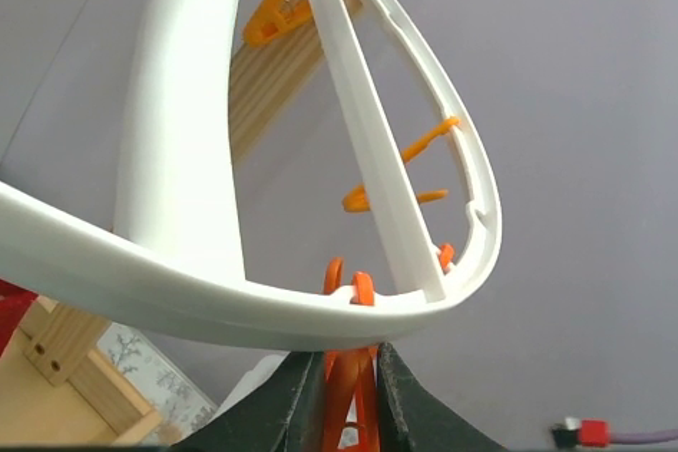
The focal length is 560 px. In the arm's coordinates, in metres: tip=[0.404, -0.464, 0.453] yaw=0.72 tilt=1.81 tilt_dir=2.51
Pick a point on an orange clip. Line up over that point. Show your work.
Orange clip: pixel (283, 10)
Going straight down, the gripper lands at: (347, 353)
Offset right in the picture ≈ -0.070 m
Offset up in the picture ≈ 0.262 m
Picture right, in the arm's axes = (cos(yaw), sin(yaw)) = (cos(0.72), sin(0.72)) = (0.752, 0.659)
Picture up, in the arm's axes = (-sin(yaw), cos(yaw)) = (-0.659, 0.752)
Move = offset right × picture right + offset up × picture up = -0.070 × (0.752, 0.659) + 0.262 × (-0.659, 0.752) = (-0.225, 0.151) m
New position = tip + move = (0.404, -0.464) + (-0.225, 0.151) = (0.179, -0.313) m
Distance to move = √((-0.225)² + 0.151²) = 0.271 m
Already lined up (within 0.02 m)? 0.271 ≥ 0.02, so no
